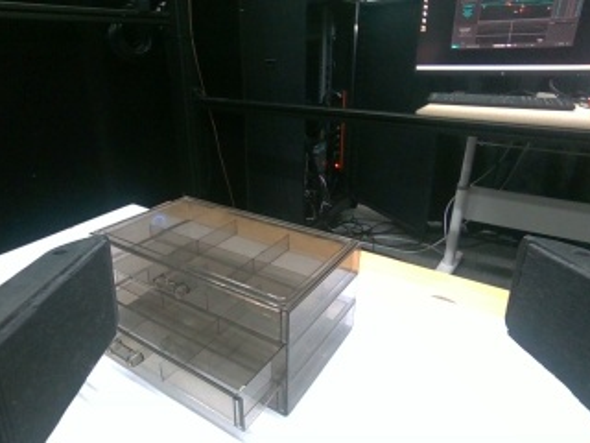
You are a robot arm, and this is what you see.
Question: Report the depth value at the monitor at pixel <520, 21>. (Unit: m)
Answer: about 1.388m

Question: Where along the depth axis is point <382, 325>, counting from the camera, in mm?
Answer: about 435mm

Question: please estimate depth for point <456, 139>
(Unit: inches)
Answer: about 77.5in

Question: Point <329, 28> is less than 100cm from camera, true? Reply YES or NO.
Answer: NO

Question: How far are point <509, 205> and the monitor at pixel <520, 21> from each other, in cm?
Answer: about 66.8cm

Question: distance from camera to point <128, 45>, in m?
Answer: about 1.373m

